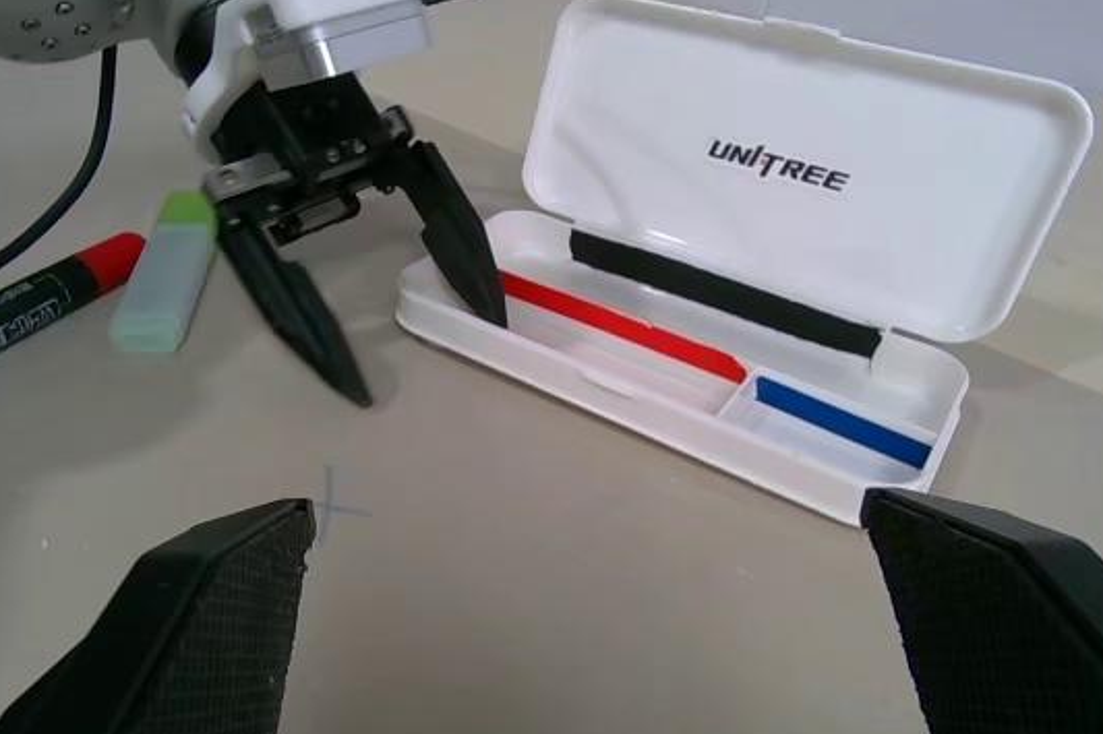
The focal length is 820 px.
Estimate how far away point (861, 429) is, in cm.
26.9
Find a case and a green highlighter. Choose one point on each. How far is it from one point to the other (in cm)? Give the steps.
Case: at (880, 187), depth: about 29.7 cm
Green highlighter: at (158, 300), depth: about 31.8 cm
Offset across the image: about 27.5 cm
Depth offset = 31.8 - 29.7 = 2.1 cm
Straight-line distance = sqrt(offset across the image^2 + depth offset^2) = sqrt(27.5^2 + 2.1^2) = 27.6 cm
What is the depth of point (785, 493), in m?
0.25
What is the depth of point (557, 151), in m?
0.35
